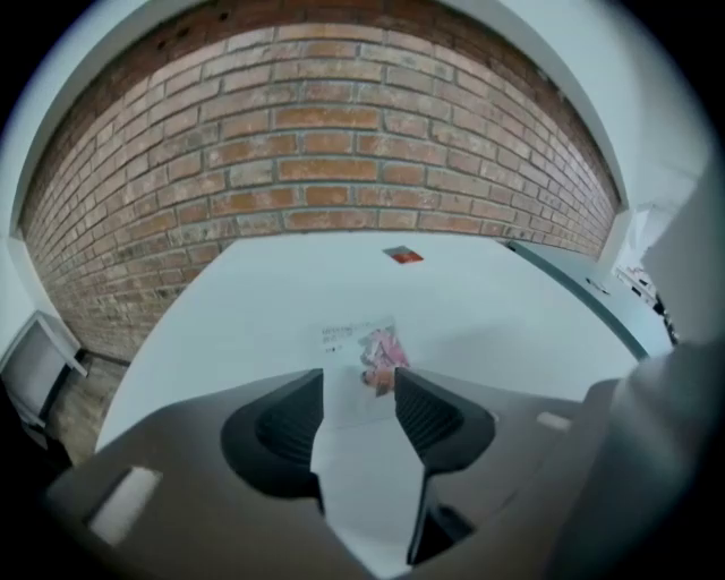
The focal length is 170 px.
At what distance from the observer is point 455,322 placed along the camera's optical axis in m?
0.186

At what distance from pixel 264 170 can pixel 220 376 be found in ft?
1.284

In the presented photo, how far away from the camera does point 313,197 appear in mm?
355

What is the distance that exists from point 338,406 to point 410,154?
18.77 inches

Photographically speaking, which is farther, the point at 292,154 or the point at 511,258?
the point at 511,258

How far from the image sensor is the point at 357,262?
11.53 inches

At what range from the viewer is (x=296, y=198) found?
0.349m

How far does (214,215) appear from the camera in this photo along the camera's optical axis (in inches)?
12.67

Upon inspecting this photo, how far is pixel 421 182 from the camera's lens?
37.2cm

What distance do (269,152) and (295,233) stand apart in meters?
0.196

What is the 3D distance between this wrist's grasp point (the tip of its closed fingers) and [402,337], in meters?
0.068

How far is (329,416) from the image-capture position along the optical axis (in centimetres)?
10.7

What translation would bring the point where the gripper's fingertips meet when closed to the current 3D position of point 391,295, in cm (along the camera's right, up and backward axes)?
(3.3, 4.6, -11.3)

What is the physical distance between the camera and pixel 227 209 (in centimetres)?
32.2

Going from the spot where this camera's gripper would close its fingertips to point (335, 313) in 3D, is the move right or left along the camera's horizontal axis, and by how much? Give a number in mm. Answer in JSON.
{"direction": "left", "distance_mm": 36}

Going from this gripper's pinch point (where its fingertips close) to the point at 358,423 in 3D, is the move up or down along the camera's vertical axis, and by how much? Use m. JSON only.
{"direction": "down", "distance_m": 0.043}

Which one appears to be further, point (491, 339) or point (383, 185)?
point (383, 185)

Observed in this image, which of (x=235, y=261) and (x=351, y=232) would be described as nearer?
(x=235, y=261)

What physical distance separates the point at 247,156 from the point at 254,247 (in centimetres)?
20.4

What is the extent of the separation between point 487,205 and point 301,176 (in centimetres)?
53.6

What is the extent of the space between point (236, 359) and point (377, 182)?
1.378 ft

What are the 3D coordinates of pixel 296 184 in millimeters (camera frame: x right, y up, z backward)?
(-143, 235, -331)

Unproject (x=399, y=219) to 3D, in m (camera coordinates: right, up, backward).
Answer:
(0.101, 0.185, -0.422)

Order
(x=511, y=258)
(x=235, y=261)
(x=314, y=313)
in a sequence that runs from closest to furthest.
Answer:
(x=314, y=313)
(x=235, y=261)
(x=511, y=258)

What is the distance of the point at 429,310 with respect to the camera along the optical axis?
200mm

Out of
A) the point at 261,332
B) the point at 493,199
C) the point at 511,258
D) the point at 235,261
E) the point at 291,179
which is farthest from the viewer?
the point at 493,199

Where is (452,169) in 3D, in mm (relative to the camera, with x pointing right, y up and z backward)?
(239, 313, -358)
